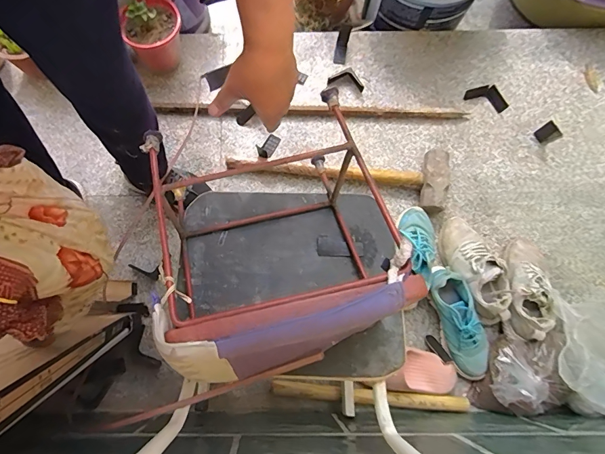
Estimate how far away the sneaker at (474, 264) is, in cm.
94.4
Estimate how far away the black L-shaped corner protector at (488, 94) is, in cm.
110.9
